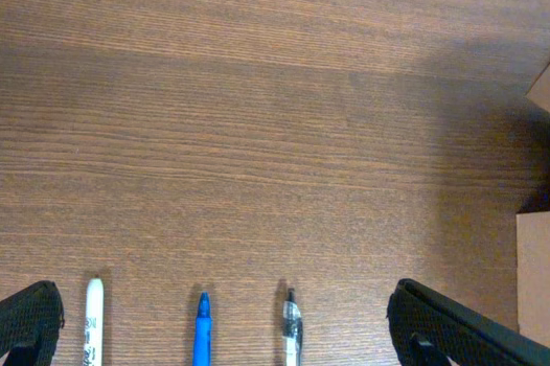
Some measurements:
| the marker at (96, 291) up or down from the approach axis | Down. |
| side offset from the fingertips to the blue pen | 19mm to the left. |
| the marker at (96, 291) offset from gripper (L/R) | 92mm to the left. |
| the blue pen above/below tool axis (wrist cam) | 117mm down. |
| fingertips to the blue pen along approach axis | 94mm. |
